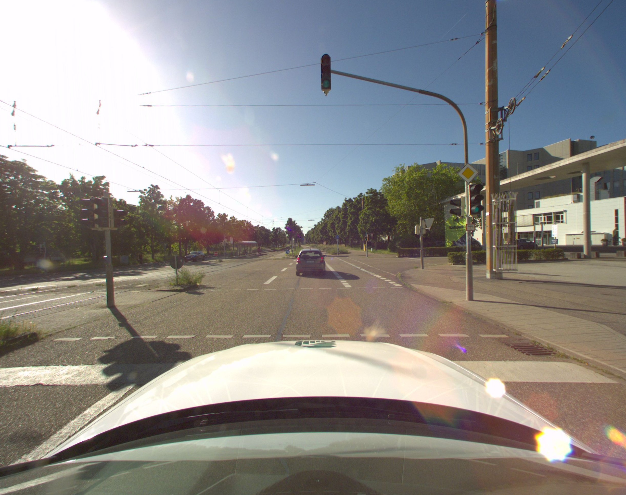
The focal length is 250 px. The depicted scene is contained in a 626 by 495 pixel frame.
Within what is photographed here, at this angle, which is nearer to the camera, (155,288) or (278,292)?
(278,292)

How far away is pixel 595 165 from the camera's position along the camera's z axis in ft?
69.8

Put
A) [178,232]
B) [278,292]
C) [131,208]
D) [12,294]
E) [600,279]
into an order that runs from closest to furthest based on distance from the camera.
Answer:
1. [278,292]
2. [600,279]
3. [12,294]
4. [131,208]
5. [178,232]

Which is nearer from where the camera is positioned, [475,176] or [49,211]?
[475,176]

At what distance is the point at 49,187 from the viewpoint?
93.1 ft

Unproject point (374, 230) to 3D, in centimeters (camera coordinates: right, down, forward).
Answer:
(1046, -294, 4216)

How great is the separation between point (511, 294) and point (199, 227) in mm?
57582

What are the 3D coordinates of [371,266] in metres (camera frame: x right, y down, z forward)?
(4.50, 1.46, 19.17)

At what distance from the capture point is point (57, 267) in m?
33.3

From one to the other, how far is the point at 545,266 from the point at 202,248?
6587 cm

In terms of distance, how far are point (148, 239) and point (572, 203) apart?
7900 cm

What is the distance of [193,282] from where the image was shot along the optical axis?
10859mm

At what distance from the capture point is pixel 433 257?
28.3m

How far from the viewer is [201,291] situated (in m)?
9.65

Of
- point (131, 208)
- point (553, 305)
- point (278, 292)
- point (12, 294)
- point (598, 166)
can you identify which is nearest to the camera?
point (553, 305)

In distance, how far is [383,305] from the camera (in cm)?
665

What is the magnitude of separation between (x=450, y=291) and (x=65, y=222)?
39.9 m

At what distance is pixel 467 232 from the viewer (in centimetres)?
3669

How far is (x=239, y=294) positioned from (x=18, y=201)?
34127mm

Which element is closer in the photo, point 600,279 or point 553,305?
point 553,305

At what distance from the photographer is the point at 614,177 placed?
69.5m

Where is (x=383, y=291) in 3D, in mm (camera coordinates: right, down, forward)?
(2478, 1535, 8735)

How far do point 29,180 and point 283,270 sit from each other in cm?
3243
